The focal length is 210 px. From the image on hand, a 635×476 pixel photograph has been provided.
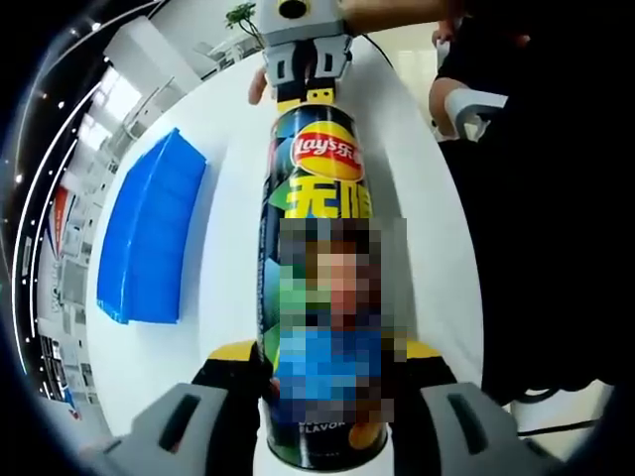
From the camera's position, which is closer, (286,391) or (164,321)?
(286,391)

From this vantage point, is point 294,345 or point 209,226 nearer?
point 294,345

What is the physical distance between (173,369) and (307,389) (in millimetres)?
224

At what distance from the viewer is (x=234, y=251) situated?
0.181m

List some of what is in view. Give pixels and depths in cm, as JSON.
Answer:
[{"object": "white table", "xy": [228, 149], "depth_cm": 23.9}, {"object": "blue box", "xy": [149, 239], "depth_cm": 15.6}]

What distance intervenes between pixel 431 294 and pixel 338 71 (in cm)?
18.9

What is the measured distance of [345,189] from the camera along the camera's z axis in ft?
0.307

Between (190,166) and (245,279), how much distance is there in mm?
177

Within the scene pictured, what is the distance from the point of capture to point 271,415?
0.211 feet

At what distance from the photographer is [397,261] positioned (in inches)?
5.41

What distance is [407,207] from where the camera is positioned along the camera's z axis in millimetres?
146

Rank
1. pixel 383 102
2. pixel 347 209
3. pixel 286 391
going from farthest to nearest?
pixel 383 102 → pixel 347 209 → pixel 286 391

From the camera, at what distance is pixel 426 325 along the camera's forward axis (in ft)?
0.386

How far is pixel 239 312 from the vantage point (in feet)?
0.525

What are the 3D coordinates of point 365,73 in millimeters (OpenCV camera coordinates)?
(56, -234, 217)

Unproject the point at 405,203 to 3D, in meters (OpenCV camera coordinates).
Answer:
(0.060, -0.029, 0.148)

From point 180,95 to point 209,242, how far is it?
14.491 ft

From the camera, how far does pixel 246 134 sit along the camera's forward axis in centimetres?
23.8
